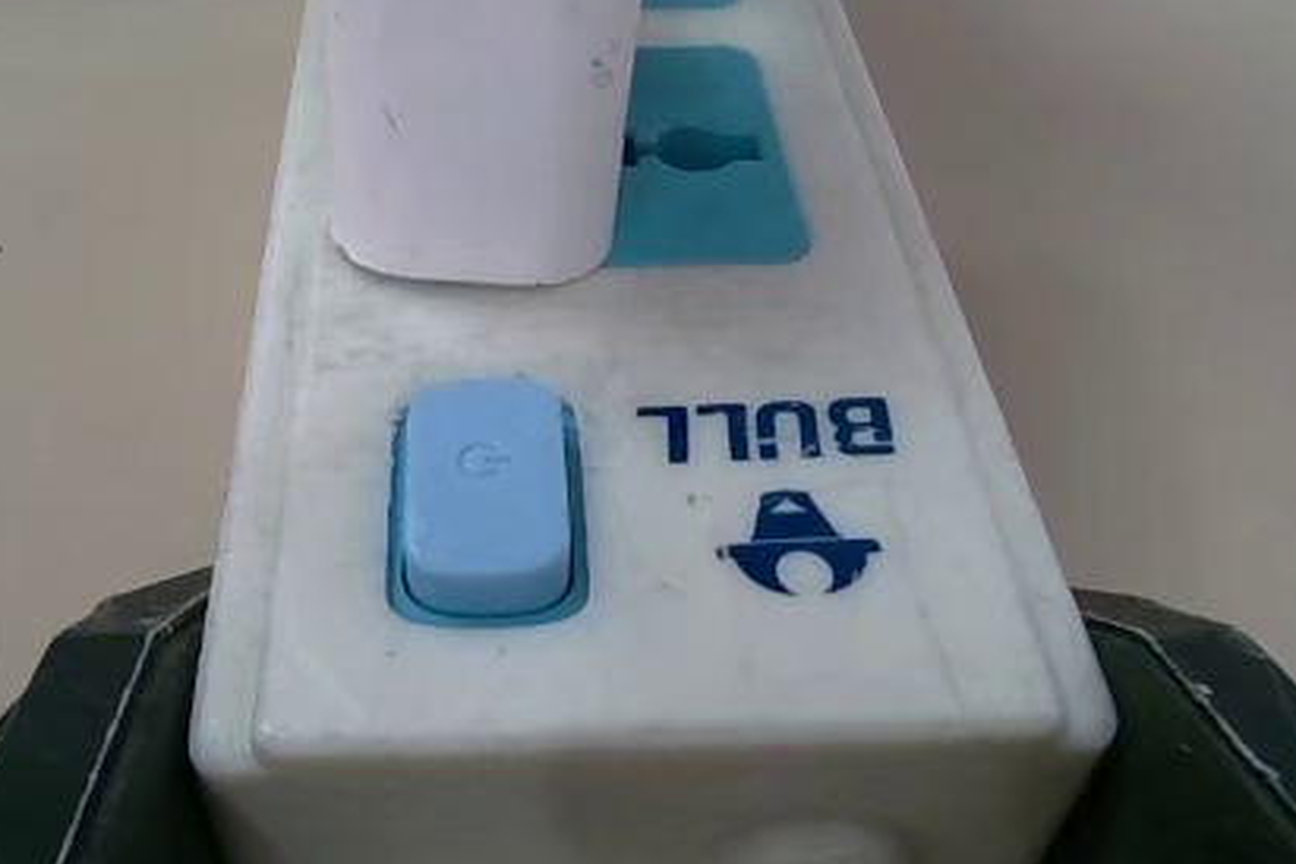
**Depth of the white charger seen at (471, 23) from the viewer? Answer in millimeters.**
about 80 millimeters

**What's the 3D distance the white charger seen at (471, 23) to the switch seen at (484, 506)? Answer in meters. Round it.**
about 0.03 meters

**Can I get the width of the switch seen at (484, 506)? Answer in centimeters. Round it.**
about 1 centimeter

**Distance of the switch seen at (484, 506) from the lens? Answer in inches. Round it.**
about 3 inches

